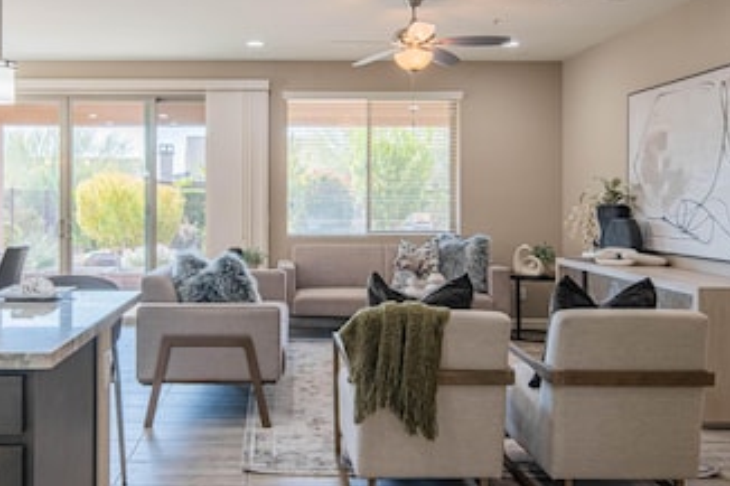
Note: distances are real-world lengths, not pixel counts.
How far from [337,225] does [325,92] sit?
138cm

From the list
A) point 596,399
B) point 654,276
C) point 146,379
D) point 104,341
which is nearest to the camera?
point 104,341

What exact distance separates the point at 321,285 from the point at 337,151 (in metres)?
1.45

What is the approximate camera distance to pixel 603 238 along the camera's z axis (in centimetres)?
719

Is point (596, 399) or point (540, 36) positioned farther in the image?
point (540, 36)

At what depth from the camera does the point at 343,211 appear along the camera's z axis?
876 centimetres

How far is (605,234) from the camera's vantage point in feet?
23.5

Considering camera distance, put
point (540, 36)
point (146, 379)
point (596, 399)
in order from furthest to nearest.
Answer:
point (540, 36)
point (146, 379)
point (596, 399)

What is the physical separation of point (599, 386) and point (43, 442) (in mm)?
2291

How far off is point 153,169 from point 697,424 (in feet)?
20.9

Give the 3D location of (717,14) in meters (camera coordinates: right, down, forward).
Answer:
(2.37, -1.55, 5.95)

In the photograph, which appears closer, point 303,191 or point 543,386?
point 543,386

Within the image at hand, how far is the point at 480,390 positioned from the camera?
3.52 m

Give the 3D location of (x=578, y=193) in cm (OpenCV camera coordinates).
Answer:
(210, -49, 853)

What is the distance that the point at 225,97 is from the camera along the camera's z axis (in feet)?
27.9

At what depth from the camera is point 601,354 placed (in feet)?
11.5

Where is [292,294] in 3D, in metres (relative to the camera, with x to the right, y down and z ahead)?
(-0.70, 0.49, 7.81)

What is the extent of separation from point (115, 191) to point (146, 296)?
4004 mm

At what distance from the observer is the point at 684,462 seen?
3.63 meters

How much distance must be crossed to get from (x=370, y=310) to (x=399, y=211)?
211 inches

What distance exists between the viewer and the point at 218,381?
16.3 ft

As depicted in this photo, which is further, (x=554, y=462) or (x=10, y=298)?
(x=554, y=462)

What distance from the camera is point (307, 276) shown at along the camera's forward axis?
27.4 feet
